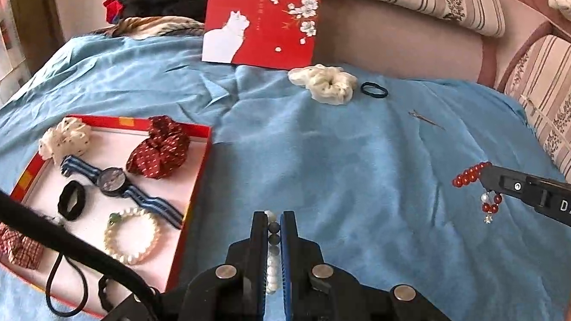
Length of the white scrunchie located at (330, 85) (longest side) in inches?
4.8 in

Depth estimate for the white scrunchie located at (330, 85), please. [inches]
18.5 in

